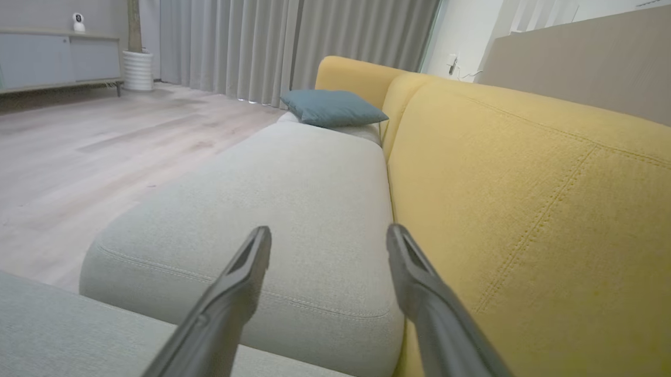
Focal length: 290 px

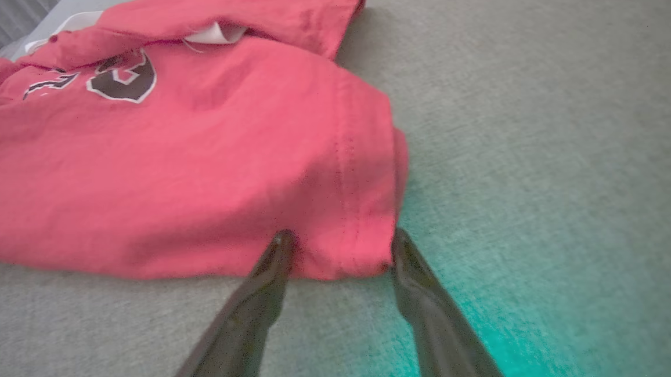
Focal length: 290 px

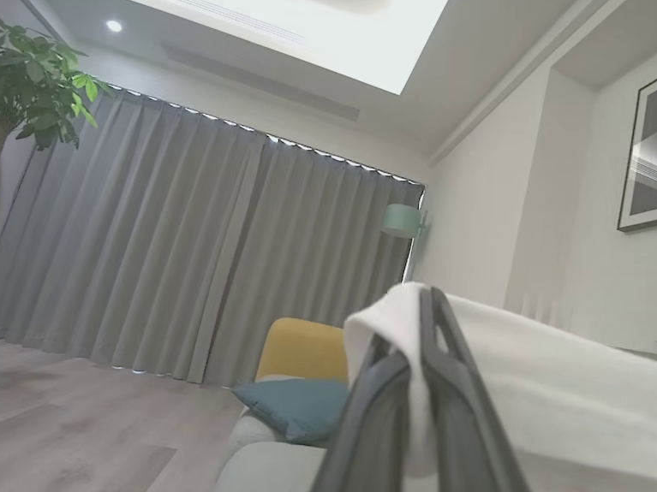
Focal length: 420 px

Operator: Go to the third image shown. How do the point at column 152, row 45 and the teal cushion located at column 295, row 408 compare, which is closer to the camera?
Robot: The teal cushion located at column 295, row 408
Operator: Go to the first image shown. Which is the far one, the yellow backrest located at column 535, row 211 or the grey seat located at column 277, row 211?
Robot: The grey seat
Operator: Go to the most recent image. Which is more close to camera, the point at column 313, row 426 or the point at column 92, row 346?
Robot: The point at column 313, row 426
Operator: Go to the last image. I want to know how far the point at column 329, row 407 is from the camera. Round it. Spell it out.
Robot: Sixty inches
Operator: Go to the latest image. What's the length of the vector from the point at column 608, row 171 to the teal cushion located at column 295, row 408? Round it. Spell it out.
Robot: Sixty-two inches
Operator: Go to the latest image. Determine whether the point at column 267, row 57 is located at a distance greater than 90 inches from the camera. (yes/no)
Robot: Yes
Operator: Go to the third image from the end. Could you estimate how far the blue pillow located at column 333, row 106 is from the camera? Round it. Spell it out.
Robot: Fifty-nine inches
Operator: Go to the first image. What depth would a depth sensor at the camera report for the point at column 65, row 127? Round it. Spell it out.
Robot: Sixty-six inches
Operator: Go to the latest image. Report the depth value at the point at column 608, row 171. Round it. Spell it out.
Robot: Sixty-three inches
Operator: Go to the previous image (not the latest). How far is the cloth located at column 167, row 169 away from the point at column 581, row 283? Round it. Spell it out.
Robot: Six inches
